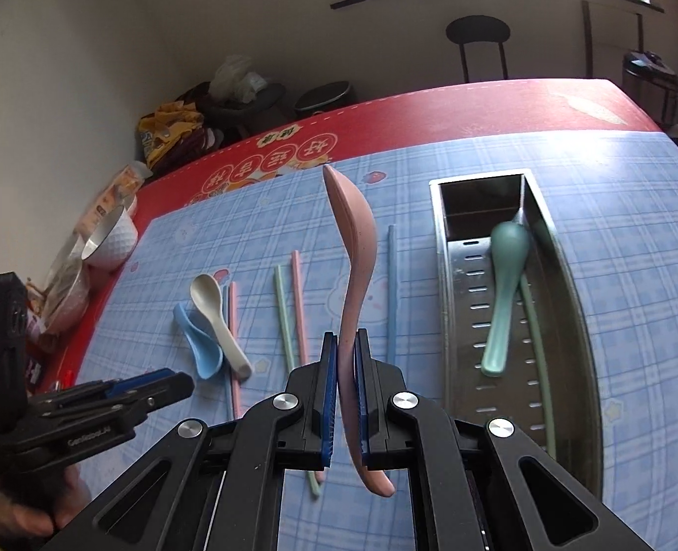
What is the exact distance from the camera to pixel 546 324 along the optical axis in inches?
7.24

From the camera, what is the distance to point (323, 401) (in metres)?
0.077

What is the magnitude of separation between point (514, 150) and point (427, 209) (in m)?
0.147

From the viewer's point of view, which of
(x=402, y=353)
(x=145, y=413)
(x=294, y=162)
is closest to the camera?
(x=145, y=413)

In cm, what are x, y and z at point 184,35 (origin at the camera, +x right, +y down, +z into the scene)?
(-70.3, -107.0, 91.5)

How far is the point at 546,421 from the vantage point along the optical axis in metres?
0.147

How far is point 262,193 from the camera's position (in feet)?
1.421

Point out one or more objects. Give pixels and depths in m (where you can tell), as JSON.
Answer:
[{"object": "green chopstick", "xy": [537, 337], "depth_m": 0.181}, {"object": "black stool", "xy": [478, 29], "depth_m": 0.731}, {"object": "metal tray", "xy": [453, 297]}, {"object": "pink spoon", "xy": [352, 258]}, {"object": "green spoon", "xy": [502, 287], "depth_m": 0.211}]

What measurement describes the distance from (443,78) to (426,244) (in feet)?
3.606

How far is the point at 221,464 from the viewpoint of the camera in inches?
2.43

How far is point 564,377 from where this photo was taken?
154mm

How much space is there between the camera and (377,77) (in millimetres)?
1038

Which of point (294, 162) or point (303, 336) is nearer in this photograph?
point (303, 336)

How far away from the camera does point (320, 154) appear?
44.5 centimetres

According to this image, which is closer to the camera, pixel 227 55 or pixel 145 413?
pixel 145 413

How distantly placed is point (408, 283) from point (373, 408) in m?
0.186

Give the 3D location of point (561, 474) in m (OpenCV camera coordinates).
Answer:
(0.049, 0.044, 0.043)

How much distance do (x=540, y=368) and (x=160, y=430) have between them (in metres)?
0.349
